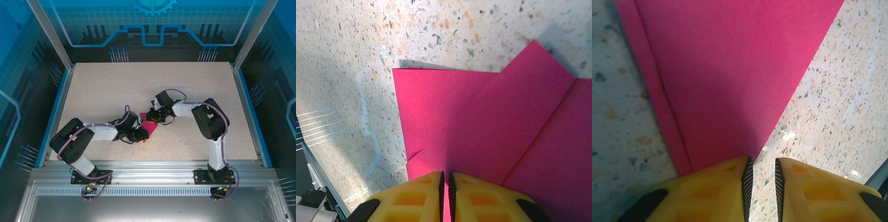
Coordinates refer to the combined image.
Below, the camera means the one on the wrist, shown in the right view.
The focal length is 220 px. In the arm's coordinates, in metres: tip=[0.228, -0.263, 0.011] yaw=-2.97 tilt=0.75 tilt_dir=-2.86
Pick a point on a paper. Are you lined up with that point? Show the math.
Paper: at (738, 37)
Where the gripper would land if lowered vertically: (755, 161)
Gap right in the picture ≈ -0.007 m
Gap up in the picture ≈ 0.055 m
Picture right, in the arm's axes = (cos(yaw), sin(yaw)) = (cos(-2.97), sin(-2.97)) = (-0.985, -0.171)
Picture up, in the arm's axes = (-sin(yaw), cos(yaw)) = (0.171, -0.985)
Move = gap right × picture right + gap up × picture up = -0.007 × (-0.985, -0.171) + 0.055 × (0.171, -0.985) = (0.016, -0.053) m
New position = tip + move = (0.228, -0.263) + (0.016, -0.053) = (0.244, -0.316) m
Distance to move = √(0.016² + (-0.053)²) = 0.055 m
Lined up (within 0.02 m)? 0.055 ≥ 0.02, so no
